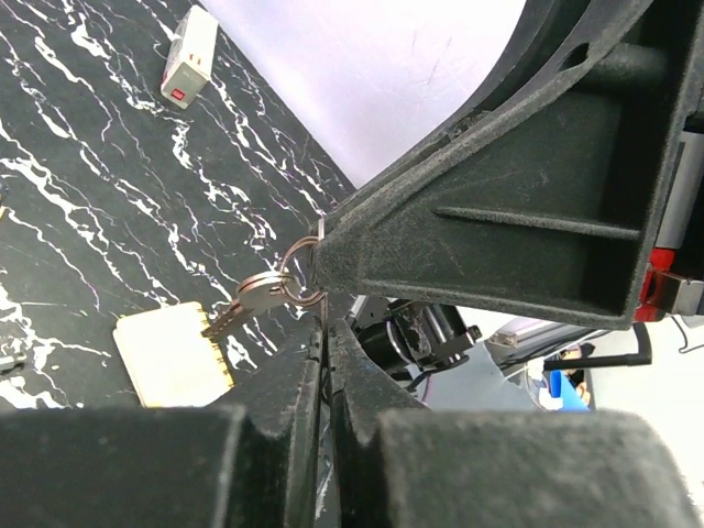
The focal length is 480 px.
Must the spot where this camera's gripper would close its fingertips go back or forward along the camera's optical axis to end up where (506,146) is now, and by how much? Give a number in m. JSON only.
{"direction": "back", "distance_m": 0.032}

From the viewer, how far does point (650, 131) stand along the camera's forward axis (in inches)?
4.46

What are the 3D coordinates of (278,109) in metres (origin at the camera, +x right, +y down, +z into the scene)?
(-0.107, -0.224, 0.688)

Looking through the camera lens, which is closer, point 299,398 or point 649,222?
point 299,398

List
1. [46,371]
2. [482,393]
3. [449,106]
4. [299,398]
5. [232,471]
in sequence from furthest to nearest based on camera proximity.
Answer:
1. [482,393]
2. [449,106]
3. [46,371]
4. [299,398]
5. [232,471]

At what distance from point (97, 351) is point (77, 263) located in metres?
0.075

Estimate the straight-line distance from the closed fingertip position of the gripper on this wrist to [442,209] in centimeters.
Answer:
5.5

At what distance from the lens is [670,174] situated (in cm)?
11.1

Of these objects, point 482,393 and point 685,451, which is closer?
point 482,393

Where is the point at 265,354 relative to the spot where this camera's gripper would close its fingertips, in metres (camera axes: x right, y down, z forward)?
(-0.077, 0.071, 0.321)

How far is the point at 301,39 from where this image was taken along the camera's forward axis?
680mm

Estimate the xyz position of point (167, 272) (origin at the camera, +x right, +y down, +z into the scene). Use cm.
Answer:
(-17.0, 0.8, 43.0)

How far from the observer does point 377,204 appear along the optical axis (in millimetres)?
116

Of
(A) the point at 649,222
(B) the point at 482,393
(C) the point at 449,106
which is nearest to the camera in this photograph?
(A) the point at 649,222

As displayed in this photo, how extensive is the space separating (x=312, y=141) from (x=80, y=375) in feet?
1.590

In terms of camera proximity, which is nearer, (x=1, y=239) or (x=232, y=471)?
(x=232, y=471)

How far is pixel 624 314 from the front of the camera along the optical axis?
11.8cm

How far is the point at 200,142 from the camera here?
1.767 ft

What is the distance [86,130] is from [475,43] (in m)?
0.472

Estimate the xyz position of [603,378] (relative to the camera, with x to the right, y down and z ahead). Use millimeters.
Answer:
(1562, 716, 3001)

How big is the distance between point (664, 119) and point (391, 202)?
0.065 meters

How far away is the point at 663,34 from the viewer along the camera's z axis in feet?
0.369

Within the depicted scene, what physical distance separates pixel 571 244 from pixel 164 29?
61.6 centimetres

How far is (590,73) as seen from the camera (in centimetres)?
11.1

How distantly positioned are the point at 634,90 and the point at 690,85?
0.035ft

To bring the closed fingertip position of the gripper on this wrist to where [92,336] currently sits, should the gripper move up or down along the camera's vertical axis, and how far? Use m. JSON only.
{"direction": "down", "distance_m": 0.036}

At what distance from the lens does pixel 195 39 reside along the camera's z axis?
529mm
